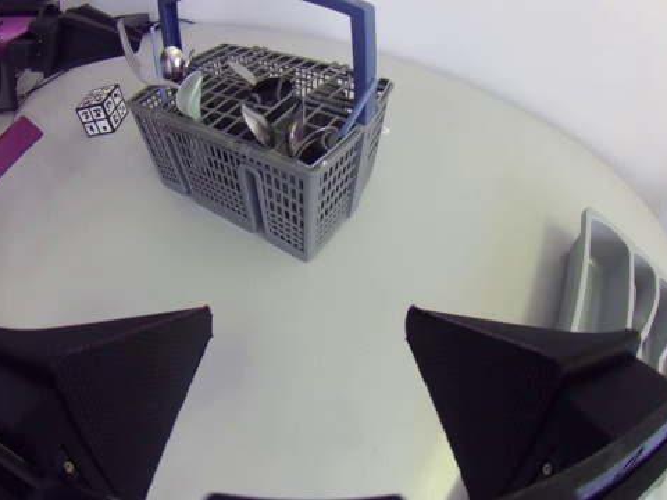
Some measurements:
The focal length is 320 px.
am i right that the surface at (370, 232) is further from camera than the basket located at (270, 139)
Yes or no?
yes
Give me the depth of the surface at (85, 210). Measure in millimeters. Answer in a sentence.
The distance from the camera to the surface at (85, 210) is 305 mm.
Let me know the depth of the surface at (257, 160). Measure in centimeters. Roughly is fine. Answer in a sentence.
The range from the camera to the surface at (257, 160) is 21 cm.
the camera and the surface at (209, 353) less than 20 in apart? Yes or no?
yes
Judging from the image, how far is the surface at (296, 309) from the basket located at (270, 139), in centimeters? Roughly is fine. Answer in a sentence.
The straight-line distance between the surface at (296, 309) and the basket located at (270, 139) is 14 cm.
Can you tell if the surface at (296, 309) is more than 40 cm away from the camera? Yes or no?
no
